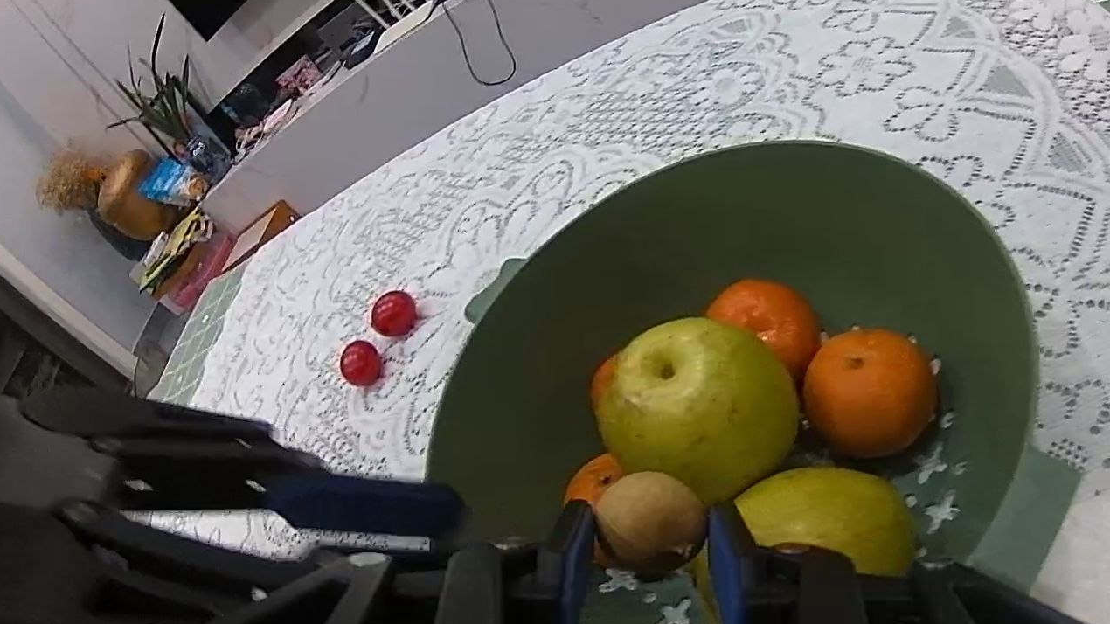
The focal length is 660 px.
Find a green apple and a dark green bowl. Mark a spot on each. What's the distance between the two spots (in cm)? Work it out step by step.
Green apple: pixel (698, 402), depth ~ 18.9 cm
Dark green bowl: pixel (883, 245), depth ~ 22.3 cm
Difference across the image ~ 8.8 cm
Depth difference = 22.3 - 18.9 = 3.4 cm
Distance = sqrt(difference across the image**2 + depth difference**2) = sqrt(8.8**2 + 3.4**2) = 9.4 cm
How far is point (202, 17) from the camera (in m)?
1.455
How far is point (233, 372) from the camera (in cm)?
56.4
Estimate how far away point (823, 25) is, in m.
0.415
